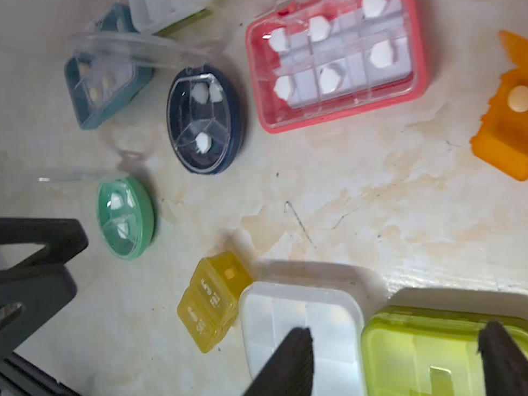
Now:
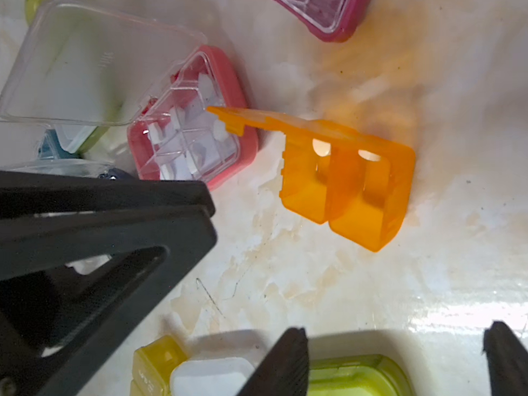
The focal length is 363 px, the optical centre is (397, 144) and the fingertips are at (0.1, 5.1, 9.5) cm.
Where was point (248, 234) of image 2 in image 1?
[374, 170]
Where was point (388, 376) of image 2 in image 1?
out of view
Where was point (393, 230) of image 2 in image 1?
out of view
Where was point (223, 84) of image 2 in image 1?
[412, 7]
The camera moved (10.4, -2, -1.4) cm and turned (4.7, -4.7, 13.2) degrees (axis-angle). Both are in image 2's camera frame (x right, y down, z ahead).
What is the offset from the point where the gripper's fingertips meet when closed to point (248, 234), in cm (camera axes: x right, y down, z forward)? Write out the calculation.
Same point in image 1: (374, 170)
Lens distortion: small
Without the rotation = (374, 170) rotated by (-4.7, 4.7, -13.2) degrees = (414, 201)
Disparity in x = 414 - 248 = 166 px
Pixels from centre = 414 - 397 = 17 px
Depth = (focal length · move right - pixels from centre · move ahead) / disparity = (363 · 10.4 - 17 · (-1.4)) / 166 = (3775.2 - (-23.8)) / 166 = 3799 / 166 = 22.9 cm
Right of the camera ≈ -9.4 cm
Down from the camera ≈ 5.3 cm
Offset = (right, down, depth) - fingertips = (-9.4, 5.3, 22.9) - (0.1, 5.1, 9.5) = (-9.5, 0.2, 13.4) cm
If I closed now, would that point be between the fingertips? no
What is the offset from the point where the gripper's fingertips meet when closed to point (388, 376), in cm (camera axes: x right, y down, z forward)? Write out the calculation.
Same point in image 1: out of view, so can't triangulate
Depth ≈ 16.8 cm
Right of the camera ≈ -0.4 cm
Down from the camera ≈ 10.0 cm
Offset = (right, down, depth) - fingertips = (-0.4, 10.0, 16.8) - (0.1, 5.1, 9.5) = (-0.5, 4.9, 7.3) cm
If I closed now, would that point be between the fingertips? no
